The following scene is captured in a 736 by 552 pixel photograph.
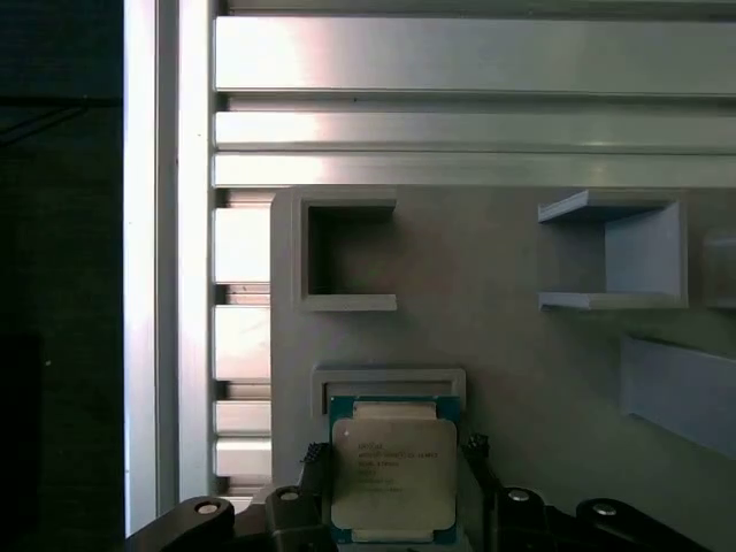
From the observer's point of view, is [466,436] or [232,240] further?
[232,240]

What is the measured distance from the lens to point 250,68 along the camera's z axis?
0.616 feet

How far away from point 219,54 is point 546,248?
157mm

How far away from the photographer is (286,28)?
18.8 centimetres

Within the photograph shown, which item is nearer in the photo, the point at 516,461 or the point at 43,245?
the point at 516,461

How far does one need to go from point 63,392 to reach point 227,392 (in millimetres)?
1056

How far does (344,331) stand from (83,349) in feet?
3.46

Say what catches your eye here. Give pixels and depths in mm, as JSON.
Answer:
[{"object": "cpu", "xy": [393, 489], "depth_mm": 154}]

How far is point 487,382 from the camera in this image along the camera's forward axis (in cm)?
18.4

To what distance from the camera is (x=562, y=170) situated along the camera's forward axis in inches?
7.47

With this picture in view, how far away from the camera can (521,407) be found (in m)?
0.18

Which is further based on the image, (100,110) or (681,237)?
(100,110)

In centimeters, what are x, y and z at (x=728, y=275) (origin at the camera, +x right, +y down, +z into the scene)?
(14.0, -0.3, 17.5)

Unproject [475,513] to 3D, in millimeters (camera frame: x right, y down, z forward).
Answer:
(29, 62, 122)

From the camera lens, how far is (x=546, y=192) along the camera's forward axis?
18.4cm

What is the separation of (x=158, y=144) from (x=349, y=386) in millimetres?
126

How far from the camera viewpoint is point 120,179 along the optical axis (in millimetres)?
1020

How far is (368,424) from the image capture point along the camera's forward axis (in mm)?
155
